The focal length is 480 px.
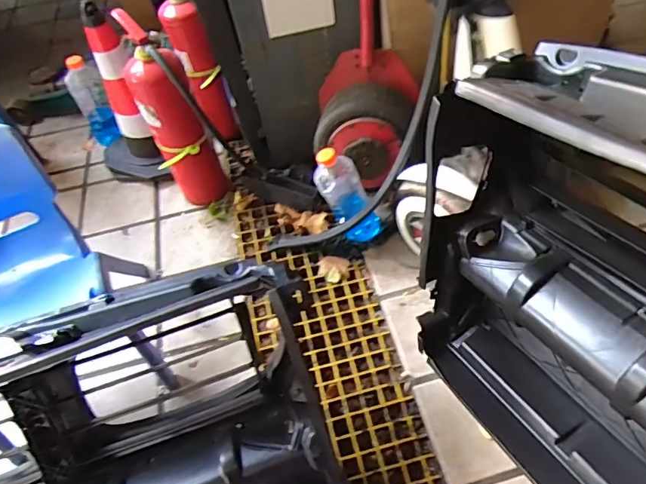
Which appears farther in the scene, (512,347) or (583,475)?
(512,347)

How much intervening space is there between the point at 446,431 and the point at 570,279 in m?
0.470

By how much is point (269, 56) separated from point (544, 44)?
0.712 meters

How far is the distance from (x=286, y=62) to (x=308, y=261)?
1.611ft

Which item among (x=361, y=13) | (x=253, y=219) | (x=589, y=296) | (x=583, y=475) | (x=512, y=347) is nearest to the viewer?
(x=589, y=296)

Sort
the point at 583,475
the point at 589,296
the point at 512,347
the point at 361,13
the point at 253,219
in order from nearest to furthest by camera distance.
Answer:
1. the point at 589,296
2. the point at 583,475
3. the point at 512,347
4. the point at 361,13
5. the point at 253,219

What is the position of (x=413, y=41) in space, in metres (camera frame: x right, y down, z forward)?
(0.206, -0.459, 1.095)

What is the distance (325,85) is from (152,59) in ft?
1.286

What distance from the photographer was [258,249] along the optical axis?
1.265 metres

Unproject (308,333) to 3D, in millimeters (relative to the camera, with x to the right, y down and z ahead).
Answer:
(-33, 210, 1111)

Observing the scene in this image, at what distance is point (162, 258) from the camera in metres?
1.306

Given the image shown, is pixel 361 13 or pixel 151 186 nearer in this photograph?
pixel 361 13

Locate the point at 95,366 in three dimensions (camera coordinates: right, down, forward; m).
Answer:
(-0.473, 0.260, 1.030)

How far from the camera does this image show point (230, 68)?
1.173 m

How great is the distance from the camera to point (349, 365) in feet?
3.477

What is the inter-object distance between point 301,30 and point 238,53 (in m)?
0.159

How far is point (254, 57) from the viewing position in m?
1.135

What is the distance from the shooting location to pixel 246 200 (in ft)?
4.446

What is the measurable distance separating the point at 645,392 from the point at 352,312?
68.8cm

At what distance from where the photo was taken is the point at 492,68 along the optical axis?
0.586m

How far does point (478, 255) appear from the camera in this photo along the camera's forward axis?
689 millimetres

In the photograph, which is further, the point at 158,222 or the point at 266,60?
the point at 158,222

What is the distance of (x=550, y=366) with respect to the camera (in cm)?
75.9
